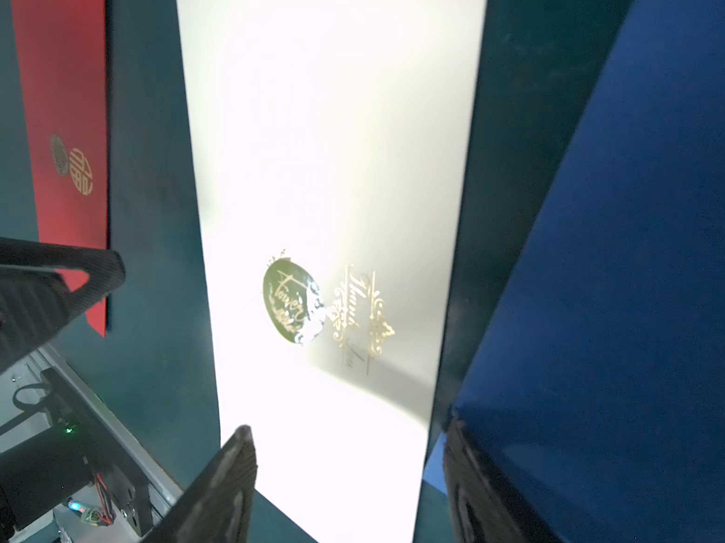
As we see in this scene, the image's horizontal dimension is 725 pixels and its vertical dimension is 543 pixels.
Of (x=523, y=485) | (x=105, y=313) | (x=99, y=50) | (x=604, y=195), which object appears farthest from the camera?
(x=105, y=313)

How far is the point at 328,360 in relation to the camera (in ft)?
0.38

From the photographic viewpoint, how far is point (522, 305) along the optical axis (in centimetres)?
7.9

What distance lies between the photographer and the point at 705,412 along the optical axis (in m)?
0.07

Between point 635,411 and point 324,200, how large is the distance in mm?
90

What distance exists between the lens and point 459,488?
9.0 centimetres

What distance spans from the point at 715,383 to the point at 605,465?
2.8cm

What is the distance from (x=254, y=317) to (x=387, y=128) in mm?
88

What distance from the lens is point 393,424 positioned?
10.7 centimetres

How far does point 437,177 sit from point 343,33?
0.144 feet

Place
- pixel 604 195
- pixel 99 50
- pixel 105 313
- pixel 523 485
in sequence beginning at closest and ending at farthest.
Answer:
pixel 604 195, pixel 523 485, pixel 99 50, pixel 105 313

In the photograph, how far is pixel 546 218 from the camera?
7.2 centimetres

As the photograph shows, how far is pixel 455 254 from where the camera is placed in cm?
8.4

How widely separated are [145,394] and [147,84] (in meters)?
0.19

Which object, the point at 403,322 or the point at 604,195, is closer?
the point at 604,195

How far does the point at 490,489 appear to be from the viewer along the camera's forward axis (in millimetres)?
72

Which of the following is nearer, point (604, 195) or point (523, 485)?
point (604, 195)

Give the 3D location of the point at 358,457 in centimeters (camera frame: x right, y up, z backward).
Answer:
(-0.2, -6.5, -11.9)

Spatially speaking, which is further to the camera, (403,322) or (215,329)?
(215,329)

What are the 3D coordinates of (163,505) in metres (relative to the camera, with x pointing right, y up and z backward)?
(-0.159, -0.174, -0.243)

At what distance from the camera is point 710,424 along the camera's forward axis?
6.7 centimetres

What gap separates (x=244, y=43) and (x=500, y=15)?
7.7 cm

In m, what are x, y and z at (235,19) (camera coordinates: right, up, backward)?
(-0.042, 0.076, -0.098)
